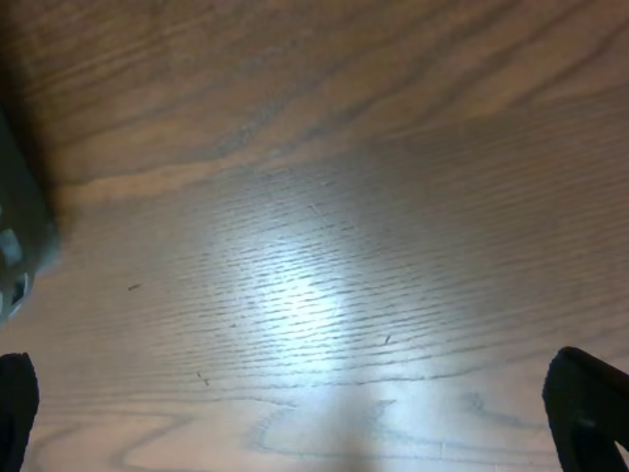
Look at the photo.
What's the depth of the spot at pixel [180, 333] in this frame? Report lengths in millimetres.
310 mm.

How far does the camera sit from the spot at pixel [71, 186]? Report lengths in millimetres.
277 mm.

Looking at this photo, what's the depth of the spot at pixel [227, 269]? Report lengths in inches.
11.2 in.

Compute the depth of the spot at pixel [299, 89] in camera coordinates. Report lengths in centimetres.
23.5 cm.

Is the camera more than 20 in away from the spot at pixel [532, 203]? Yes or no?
No.

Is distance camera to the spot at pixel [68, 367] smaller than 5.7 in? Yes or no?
No.

